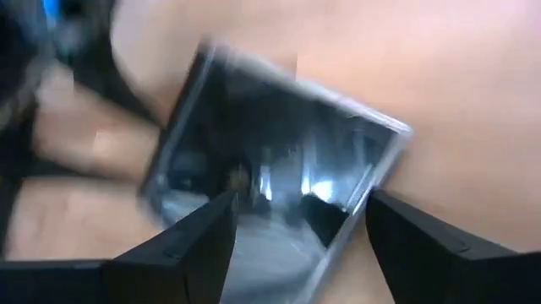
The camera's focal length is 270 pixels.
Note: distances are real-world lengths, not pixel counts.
Operator: How far is the spot at pixel column 111, row 103 from the spot at pixel column 466, row 41? No need to be exact. Reply in plain English.
Robot: They're about 7 inches apart.
Operator: When you look at this picture and think about how far things are from the camera, which would you say is nearer, the spot at pixel column 263, row 149 or the spot at pixel column 152, row 41? Reply in plain English.
Robot: The spot at pixel column 263, row 149 is nearer.
Operator: Measure the spot at pixel column 466, row 33 to the spot at pixel column 405, row 210, straight line. No need to be exact. Reply in plain English.
Robot: Straight line: 3 inches.
Operator: Is the spot at pixel column 466, row 33 out past 2 inches from the camera? Answer yes or no.
Robot: Yes
Operator: How far away does the spot at pixel column 510, row 89 sit from the point where this was shot? No need to be exact. Reply in plain English.
Robot: I'd estimate 4 inches.
Operator: Would you say the spot at pixel column 466, row 41 lies more than 8 inches from where the camera is? Answer yes or no.
Robot: No
Operator: Tell me the distance from the viewpoint to the spot at pixel column 111, row 103. No need to be exact. Reply in plain English.
Robot: Roughly 7 inches.
